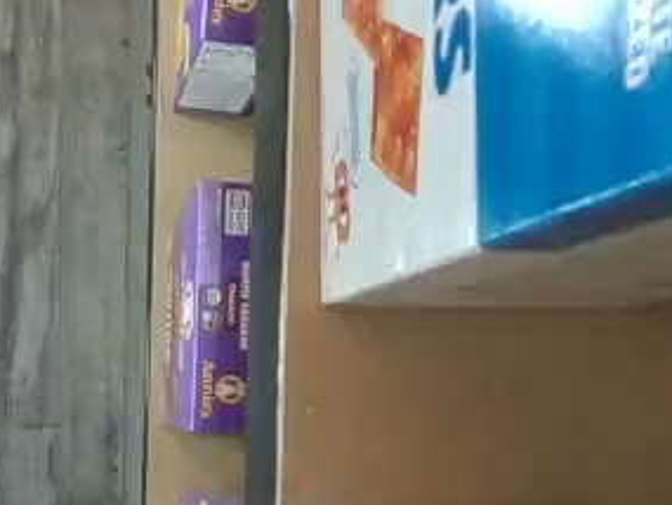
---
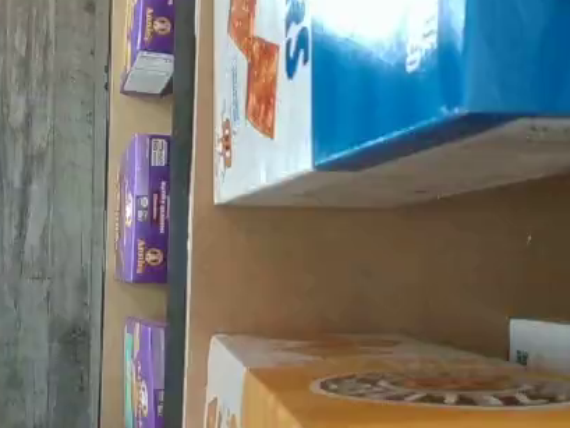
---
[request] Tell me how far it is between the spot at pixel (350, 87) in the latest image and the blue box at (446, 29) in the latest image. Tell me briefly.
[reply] Roughly 44mm in a straight line.
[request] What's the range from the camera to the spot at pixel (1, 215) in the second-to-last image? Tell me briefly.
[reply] About 1039mm.
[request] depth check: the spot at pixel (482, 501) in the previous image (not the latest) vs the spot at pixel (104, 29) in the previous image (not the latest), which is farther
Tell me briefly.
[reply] The spot at pixel (104, 29) in the previous image (not the latest), I'd say.
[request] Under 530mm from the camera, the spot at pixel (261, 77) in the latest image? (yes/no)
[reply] Yes
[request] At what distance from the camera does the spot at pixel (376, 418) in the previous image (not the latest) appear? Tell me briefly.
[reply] The camera is 331mm from the spot at pixel (376, 418) in the previous image (not the latest).
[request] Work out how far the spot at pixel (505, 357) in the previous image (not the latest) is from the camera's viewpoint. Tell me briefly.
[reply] Looks like 337mm.
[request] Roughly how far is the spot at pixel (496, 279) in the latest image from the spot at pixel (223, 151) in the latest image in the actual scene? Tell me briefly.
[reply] About 133mm.
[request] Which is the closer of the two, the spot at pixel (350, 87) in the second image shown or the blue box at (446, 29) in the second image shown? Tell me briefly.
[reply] The blue box at (446, 29) in the second image shown, by the look of it.
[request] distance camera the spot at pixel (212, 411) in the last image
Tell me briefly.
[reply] The spot at pixel (212, 411) in the last image sits about 293mm away.
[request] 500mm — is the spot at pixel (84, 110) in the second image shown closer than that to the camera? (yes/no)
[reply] No
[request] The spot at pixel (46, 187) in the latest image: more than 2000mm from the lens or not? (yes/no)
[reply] No
